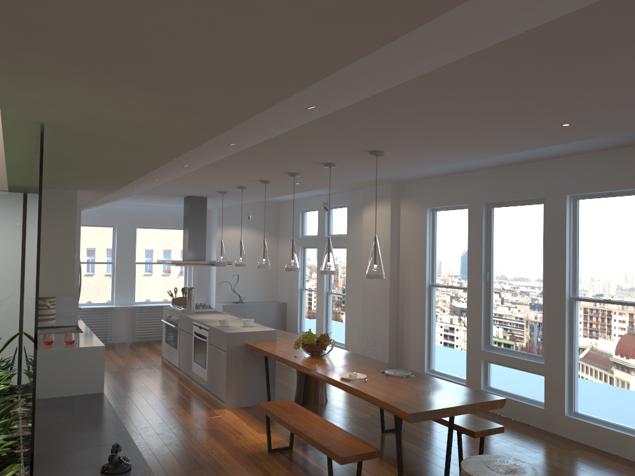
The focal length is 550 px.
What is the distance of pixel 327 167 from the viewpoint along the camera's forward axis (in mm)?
4908

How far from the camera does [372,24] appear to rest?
1.28 metres

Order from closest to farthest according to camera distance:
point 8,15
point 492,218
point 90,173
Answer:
point 8,15 < point 90,173 < point 492,218

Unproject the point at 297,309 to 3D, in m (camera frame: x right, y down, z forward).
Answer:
(-0.37, 1.34, 10.28)

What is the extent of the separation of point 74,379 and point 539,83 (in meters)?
4.60

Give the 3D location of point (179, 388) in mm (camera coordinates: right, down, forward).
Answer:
(-1722, 1877, 6863)

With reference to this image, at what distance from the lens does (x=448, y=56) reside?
6.59 feet

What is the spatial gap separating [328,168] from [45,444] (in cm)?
320

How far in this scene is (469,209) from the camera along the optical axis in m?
6.48

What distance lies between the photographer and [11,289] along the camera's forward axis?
541 cm

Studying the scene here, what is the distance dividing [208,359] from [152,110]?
4.92m

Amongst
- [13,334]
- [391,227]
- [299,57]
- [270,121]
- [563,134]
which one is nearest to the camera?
[299,57]

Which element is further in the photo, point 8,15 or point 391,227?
point 391,227

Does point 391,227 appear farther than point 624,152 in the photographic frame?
Yes

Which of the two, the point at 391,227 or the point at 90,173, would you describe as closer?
the point at 90,173

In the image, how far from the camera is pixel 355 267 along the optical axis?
8.61m

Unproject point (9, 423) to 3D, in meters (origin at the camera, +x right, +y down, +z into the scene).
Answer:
(-1.94, 1.16, 3.46)

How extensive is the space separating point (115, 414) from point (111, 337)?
5855 mm

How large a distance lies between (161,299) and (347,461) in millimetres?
7649

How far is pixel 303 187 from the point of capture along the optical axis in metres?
6.77

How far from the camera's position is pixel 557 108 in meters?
2.94

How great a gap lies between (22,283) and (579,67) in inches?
206

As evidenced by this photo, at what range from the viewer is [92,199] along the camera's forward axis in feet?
19.8
